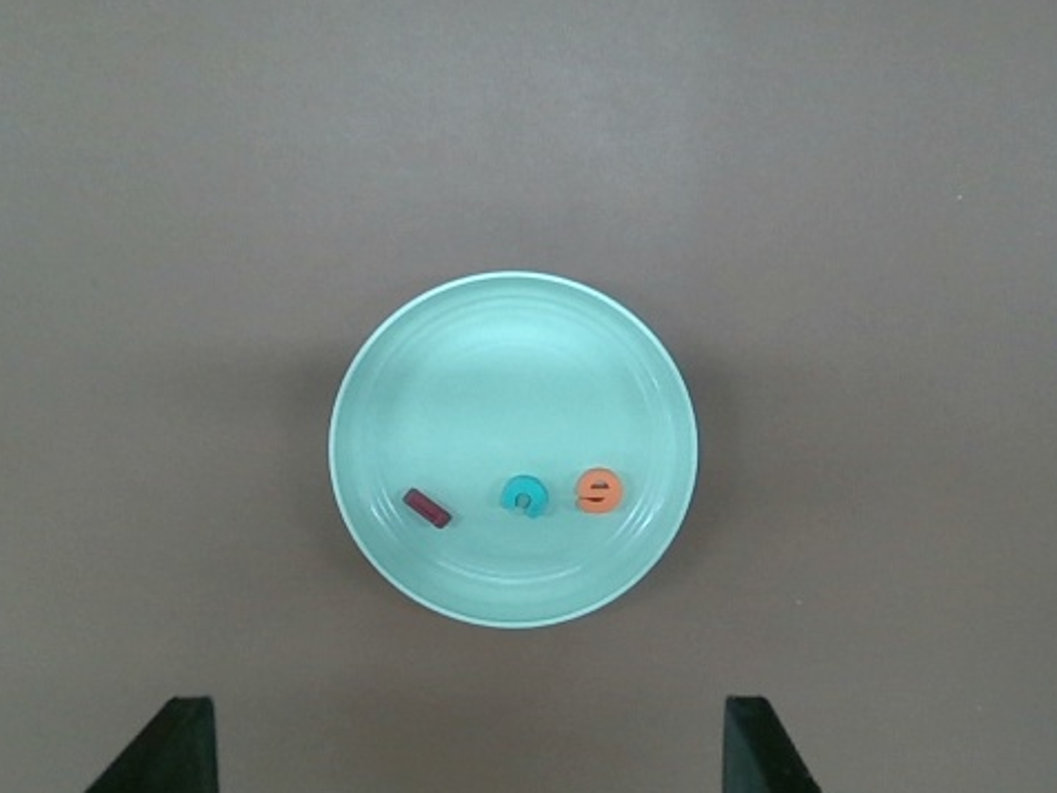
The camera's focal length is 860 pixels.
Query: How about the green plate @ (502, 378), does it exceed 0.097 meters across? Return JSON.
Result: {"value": true}
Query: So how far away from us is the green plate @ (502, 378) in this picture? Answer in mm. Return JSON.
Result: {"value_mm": 475}
